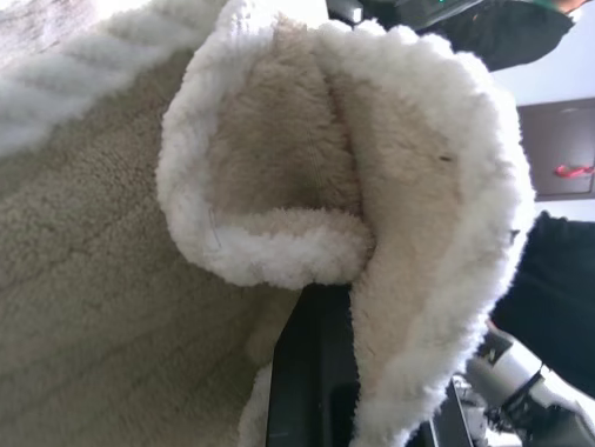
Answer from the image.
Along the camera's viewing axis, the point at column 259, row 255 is 81 millimetres out.
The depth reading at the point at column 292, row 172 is 91 millimetres.
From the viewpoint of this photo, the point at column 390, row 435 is 75 millimetres away.
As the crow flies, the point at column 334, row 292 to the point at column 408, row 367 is 26 millimetres.
